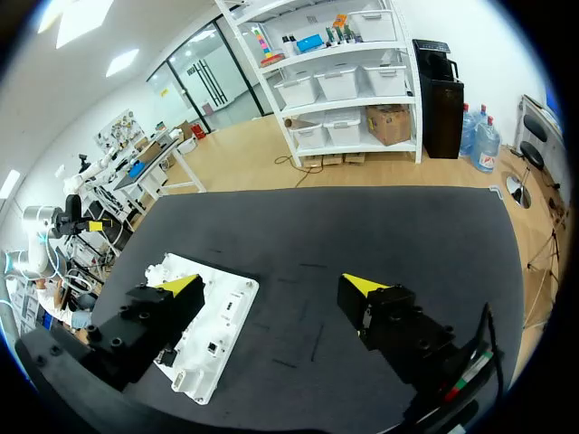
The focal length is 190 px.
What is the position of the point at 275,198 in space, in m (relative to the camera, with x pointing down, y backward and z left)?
(-0.031, -0.435, 0.010)

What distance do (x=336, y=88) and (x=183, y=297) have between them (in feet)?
4.621

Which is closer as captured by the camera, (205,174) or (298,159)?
(298,159)

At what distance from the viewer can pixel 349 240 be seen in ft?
0.961

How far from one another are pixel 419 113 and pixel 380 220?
1271 millimetres

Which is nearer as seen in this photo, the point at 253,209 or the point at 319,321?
the point at 319,321

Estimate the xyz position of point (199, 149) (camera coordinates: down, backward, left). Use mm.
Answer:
(-1180, -3257, 1512)

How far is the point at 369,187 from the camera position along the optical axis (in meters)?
0.347

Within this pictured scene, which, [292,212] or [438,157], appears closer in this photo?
[292,212]

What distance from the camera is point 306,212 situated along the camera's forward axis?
1.215ft

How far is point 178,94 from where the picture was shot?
2.843 meters

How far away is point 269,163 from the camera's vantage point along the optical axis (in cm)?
196.3

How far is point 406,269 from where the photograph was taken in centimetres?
22.0

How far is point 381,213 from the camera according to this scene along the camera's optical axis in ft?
0.979

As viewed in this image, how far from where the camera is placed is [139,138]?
2752 millimetres

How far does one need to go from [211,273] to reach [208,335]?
0.128m

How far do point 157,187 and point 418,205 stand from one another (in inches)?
96.67

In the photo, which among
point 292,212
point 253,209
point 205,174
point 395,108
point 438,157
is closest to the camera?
point 292,212

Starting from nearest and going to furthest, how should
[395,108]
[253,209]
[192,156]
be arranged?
[253,209] → [395,108] → [192,156]

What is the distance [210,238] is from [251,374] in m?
0.314

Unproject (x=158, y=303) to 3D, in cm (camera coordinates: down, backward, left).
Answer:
(3.8, -6.1, 5.0)

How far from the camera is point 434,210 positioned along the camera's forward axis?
9.93 inches

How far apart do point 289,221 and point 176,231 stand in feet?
1.151
